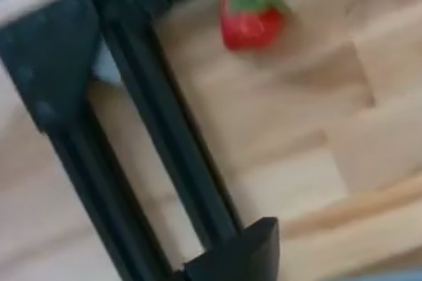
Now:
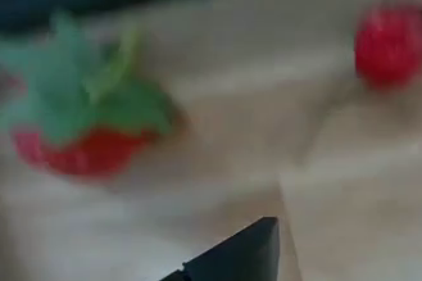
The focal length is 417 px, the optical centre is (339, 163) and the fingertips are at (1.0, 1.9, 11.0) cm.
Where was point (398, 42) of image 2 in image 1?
out of view
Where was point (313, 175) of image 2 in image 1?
[370, 33]
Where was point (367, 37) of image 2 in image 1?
out of view
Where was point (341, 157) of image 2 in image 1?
[383, 19]
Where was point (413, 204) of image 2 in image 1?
out of view
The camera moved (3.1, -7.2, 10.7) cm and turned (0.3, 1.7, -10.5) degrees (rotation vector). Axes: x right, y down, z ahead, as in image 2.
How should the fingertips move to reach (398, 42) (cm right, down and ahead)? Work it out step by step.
Match in image 1: out of view, so can't triangulate
Estimated depth: about 11.0 cm
Right of the camera = (x - centre x) * depth / focal length = (398 - 339) * 11.0 / 417 = 1.6 cm
Down from the camera = (y - centre y) * depth / focal length = (42 - 163) * 11.0 / 417 = -3.2 cm
Offset = (right, down, depth) - fingertips = (1.6, -3.2, 11.0) - (1.0, 1.9, 11.0) = (0.6, -5.1, 0.0) cm
Between the fingers? no
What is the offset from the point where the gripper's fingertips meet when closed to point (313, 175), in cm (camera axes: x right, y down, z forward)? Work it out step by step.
Match in image 1: (370, 33)
Lens distortion: small
Without the rotation = (370, 33) rotated by (-0.3, -1.7, 10.5) degrees = (380, 42)
Shift in y = 42 - 175 = -133 px
Pixels from centre = 42 - 163 = -121 px
Depth = (focal length * move down - pixels from centre * move ahead) / shift = (417 * (-7.2) - (-121) * 10.7) / (-133) = (-3002.4 - (-1294.7)) / (-133) = -1707.7 / (-133) = 12.8 cm
Right of the camera = (x - centre x) * depth / focal length = (313 - 339) * 12.8 / 417 = -0.8 cm
Down from the camera = (y - centre y) * depth / focal length = (175 - 163) * 12.8 / 417 = 0.4 cm
Offset = (right, down, depth) - fingertips = (-0.8, 0.4, 12.8) - (1.0, 1.9, 11.0) = (-1.8, -1.5, 1.8) cm
Between the fingers? no
